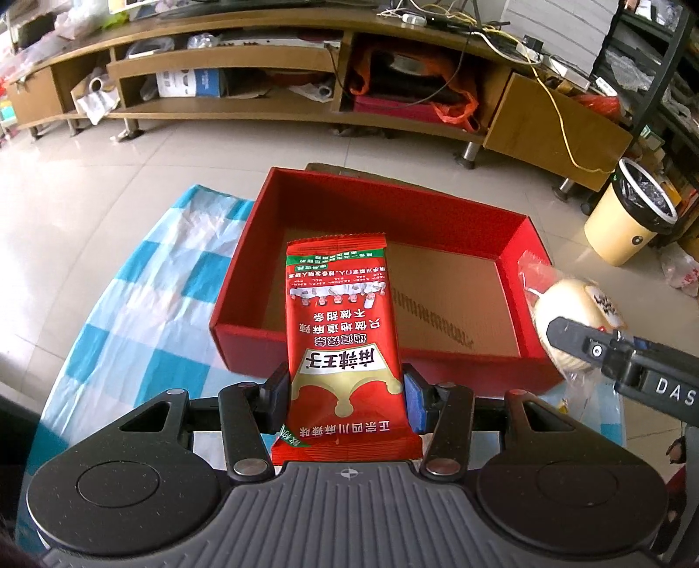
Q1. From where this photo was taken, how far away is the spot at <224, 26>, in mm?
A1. 538 millimeters

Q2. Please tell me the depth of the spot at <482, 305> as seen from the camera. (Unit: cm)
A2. 32.1 centimeters

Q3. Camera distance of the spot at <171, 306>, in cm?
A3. 26.6 centimeters

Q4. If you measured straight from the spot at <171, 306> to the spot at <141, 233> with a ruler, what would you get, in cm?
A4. 52.0 centimeters

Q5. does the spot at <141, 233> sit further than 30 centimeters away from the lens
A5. yes

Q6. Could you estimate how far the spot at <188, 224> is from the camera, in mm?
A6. 325 millimeters

